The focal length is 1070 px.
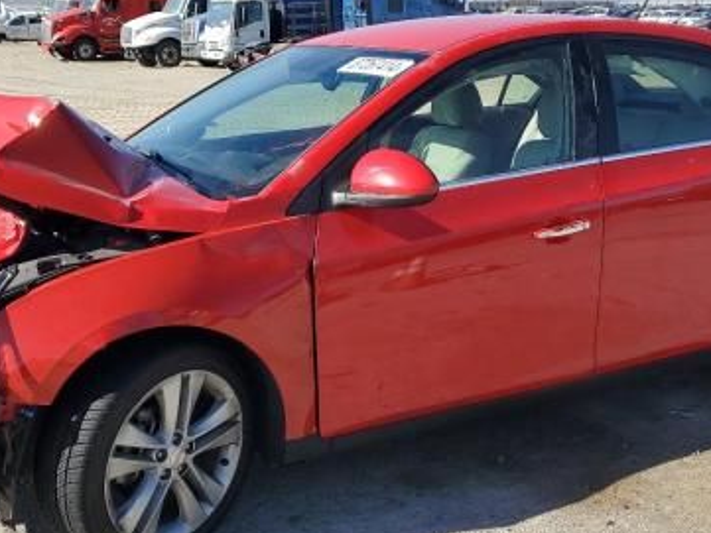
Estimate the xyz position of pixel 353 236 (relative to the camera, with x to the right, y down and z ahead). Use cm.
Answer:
(-1, -10, 347)

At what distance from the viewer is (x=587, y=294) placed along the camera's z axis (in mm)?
3976

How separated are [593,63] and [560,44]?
15 centimetres

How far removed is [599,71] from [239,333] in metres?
1.79

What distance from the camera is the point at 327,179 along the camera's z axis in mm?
3503

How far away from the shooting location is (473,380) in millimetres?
3800

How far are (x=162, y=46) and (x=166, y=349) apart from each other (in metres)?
30.9

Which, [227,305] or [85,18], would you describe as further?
[85,18]

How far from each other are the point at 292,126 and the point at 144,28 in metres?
30.3

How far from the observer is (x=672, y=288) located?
4.21 metres

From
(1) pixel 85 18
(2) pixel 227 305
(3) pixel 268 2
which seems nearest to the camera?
(2) pixel 227 305

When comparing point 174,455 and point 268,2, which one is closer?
point 174,455

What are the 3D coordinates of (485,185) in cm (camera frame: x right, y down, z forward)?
(45, -28, 375)

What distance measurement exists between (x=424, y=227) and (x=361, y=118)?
423 millimetres

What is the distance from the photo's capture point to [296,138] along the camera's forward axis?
3.82 metres

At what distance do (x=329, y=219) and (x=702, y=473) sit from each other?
179 centimetres

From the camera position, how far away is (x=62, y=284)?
10.2ft

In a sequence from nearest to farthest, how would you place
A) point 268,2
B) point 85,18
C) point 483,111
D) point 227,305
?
point 227,305 → point 483,111 → point 268,2 → point 85,18

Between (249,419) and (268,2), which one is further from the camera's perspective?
(268,2)

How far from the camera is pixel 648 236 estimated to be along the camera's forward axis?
4086 mm

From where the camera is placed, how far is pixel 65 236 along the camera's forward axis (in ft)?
11.2

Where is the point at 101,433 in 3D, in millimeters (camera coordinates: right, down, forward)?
(-743, 490, 3129)

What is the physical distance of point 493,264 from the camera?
12.2 feet
